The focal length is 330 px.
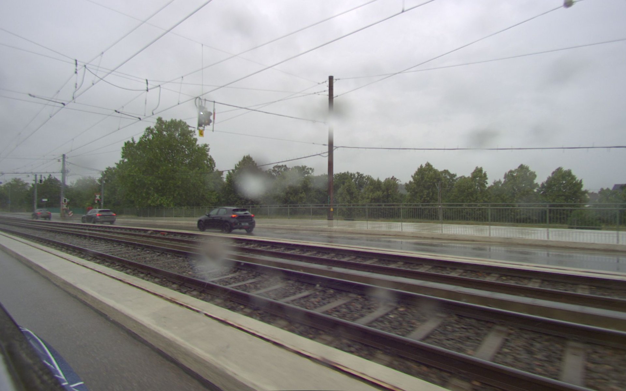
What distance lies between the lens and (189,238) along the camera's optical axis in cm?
1424

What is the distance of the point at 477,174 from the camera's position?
6580cm

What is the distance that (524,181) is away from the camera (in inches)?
2605

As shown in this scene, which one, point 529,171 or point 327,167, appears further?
point 529,171

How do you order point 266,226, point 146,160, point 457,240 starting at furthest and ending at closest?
point 146,160 > point 266,226 > point 457,240

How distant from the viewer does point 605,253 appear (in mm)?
11328

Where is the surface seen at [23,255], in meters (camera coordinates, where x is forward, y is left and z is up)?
(8.90, 7.78, -1.62)

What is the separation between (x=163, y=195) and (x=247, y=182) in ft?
62.0

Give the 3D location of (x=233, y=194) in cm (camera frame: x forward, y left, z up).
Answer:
(6477, 1493, 8)

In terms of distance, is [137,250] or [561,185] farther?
[561,185]

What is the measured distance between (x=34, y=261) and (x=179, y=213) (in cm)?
3827

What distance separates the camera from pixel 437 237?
596 inches

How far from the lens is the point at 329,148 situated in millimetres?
25749

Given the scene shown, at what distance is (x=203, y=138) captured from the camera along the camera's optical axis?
17900 mm

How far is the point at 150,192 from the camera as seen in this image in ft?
145

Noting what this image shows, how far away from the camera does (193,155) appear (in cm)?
4911

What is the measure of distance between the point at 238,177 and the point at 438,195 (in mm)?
39609

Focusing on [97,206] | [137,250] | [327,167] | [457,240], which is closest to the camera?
[137,250]

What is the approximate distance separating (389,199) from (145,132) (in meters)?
44.6

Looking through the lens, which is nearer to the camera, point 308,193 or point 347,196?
point 347,196

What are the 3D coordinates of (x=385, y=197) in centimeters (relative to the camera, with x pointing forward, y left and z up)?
(6358, -1509, -56)

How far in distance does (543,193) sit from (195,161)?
6800 cm

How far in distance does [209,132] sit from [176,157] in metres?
32.0
